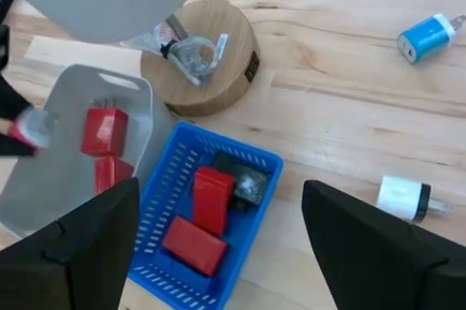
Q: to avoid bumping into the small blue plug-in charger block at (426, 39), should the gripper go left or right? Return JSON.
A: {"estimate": "left"}
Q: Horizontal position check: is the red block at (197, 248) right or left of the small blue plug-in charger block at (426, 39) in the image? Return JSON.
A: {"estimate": "left"}
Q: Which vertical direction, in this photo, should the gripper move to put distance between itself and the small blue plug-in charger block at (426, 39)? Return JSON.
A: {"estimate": "down"}
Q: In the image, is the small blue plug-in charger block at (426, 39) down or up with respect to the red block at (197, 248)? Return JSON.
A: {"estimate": "up"}
